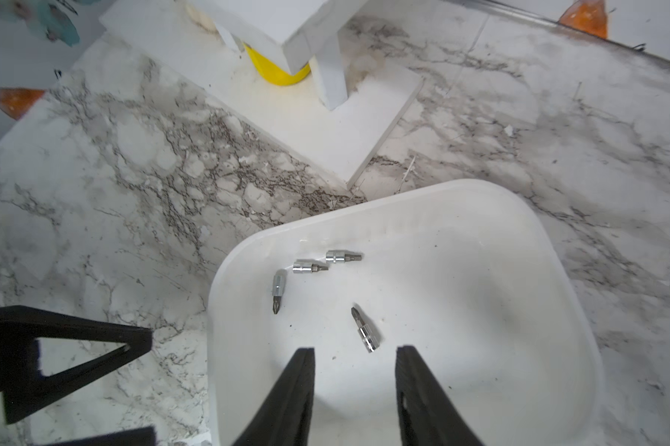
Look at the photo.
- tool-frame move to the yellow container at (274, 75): left by 0.086 m, up by 0.099 m and forward by 0.255 m
